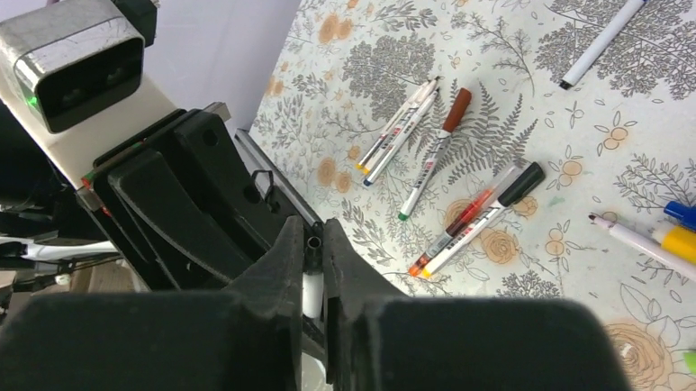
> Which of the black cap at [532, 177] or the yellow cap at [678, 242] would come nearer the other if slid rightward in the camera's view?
The black cap
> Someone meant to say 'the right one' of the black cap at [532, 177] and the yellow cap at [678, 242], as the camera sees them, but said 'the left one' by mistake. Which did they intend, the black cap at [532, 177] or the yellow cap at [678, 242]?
The yellow cap
